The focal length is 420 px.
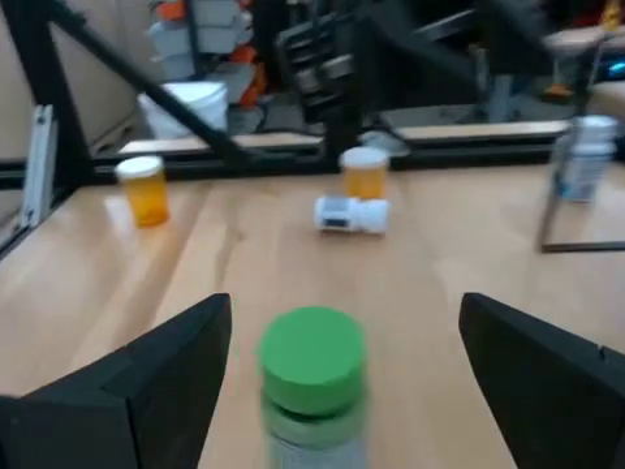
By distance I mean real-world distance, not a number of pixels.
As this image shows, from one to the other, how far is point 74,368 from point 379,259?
255 mm

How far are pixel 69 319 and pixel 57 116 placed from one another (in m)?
0.305

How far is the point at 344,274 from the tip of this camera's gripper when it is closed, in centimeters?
26.2

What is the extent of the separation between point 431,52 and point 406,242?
21.8 cm

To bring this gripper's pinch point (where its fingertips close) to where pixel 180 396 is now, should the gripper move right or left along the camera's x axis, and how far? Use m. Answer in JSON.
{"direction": "left", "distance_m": 0.032}

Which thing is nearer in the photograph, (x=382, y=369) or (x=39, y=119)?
(x=382, y=369)

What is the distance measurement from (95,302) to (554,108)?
153.32 inches

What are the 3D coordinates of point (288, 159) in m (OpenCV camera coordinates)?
(-0.032, -0.097, 0.553)

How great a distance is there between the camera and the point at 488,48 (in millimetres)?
241

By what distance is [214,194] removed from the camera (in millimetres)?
522

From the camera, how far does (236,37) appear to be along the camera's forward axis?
2275 mm

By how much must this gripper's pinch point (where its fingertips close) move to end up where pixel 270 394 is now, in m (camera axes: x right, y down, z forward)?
(-0.025, 0.043, 0.055)

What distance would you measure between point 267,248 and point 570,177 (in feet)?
1.085

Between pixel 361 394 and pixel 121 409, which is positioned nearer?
pixel 121 409

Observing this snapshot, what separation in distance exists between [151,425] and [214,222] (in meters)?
0.408

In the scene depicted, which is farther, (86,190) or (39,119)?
(86,190)

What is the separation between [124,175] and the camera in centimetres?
42.8

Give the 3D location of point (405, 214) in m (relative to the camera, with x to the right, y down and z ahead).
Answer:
(0.100, -0.022, 0.458)

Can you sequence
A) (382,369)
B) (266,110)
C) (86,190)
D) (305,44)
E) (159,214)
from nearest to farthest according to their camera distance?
(305,44), (382,369), (159,214), (86,190), (266,110)

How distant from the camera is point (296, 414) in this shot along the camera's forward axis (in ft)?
0.528

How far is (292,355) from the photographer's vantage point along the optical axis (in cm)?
16.5

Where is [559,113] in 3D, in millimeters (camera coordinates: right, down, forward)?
(1912, -934, 3300)

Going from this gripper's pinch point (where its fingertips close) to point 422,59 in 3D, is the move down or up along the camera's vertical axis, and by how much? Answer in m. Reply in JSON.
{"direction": "up", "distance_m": 0.109}

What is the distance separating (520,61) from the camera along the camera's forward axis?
220 millimetres

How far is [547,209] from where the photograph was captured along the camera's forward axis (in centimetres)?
45.0

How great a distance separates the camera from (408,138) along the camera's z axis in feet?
1.925

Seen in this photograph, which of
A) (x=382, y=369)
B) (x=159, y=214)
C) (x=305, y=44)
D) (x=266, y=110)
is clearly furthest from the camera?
(x=266, y=110)
